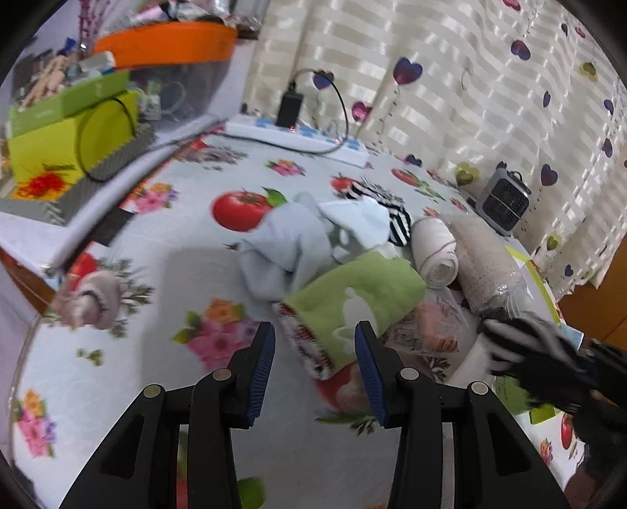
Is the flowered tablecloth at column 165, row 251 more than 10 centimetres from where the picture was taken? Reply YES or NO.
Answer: YES
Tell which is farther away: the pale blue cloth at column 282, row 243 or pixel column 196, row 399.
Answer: The pale blue cloth at column 282, row 243
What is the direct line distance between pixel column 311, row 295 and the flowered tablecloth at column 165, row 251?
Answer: 12.9 centimetres
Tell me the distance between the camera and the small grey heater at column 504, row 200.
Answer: 39.6 centimetres
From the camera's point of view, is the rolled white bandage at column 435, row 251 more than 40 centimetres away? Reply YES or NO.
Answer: NO
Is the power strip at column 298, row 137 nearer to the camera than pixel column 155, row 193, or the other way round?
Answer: Pixel column 155, row 193
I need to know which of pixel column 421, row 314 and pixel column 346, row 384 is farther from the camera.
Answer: Pixel column 421, row 314
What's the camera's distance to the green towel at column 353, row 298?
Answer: 15.3 centimetres
